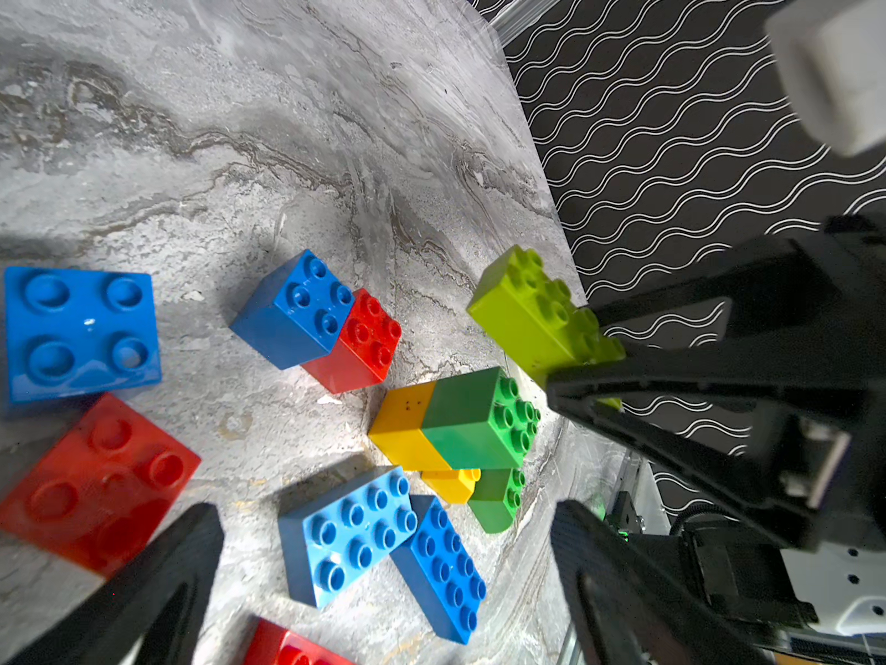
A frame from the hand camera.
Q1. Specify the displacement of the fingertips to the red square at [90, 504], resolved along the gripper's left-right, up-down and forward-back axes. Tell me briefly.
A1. It needs 72 millimeters left, 10 millimeters up and 2 millimeters back.

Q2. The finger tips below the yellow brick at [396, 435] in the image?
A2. Yes.

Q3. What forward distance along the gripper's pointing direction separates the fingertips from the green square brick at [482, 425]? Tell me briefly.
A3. Approx. 63 millimeters.

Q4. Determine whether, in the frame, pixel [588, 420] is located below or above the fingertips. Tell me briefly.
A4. In the frame, pixel [588, 420] is above the fingertips.

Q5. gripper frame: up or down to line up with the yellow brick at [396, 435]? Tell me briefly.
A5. You'd move down.

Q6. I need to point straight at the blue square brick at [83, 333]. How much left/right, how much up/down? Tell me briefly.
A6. Roughly 80 millimeters left and 40 millimeters up.

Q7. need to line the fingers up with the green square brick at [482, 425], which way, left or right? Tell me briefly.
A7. That's right.

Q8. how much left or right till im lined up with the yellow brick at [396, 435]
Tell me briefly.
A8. Close to 3 millimeters right.

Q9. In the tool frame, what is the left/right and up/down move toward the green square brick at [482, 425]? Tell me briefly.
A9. Move the gripper 40 millimeters right and 26 millimeters down.

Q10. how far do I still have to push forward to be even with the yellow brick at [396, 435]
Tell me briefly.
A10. 86 millimeters or so.

